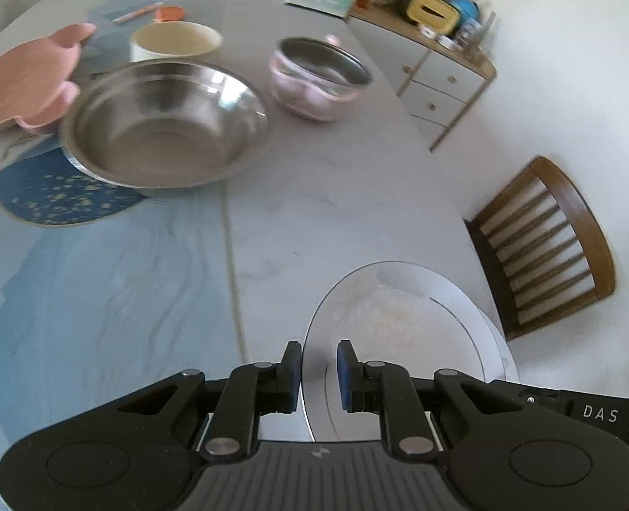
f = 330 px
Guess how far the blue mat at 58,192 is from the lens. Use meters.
Approx. 0.225 m.
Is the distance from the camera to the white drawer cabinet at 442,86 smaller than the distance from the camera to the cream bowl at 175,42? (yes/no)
No.
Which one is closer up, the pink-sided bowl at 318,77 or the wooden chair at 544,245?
The pink-sided bowl.
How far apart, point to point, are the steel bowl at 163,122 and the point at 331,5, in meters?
Approx. 0.642 m.
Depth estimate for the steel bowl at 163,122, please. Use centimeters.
Approx. 30.6 cm.
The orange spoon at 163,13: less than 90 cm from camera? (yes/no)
Yes.
